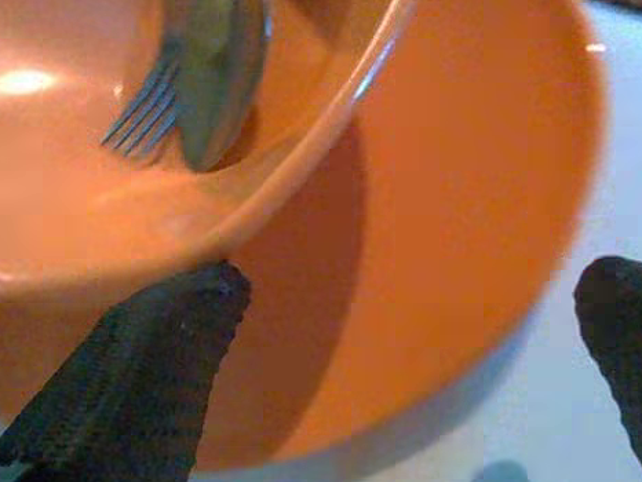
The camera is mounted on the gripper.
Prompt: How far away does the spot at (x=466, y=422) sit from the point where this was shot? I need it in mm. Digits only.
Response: 148

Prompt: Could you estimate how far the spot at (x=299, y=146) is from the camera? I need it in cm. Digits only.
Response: 9.7

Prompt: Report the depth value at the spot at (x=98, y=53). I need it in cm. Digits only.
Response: 19.0

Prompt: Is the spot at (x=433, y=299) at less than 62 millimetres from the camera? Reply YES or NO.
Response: NO.

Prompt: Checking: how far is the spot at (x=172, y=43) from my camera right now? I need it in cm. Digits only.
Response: 17.6

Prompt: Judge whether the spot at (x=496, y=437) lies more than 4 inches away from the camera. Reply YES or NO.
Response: YES.

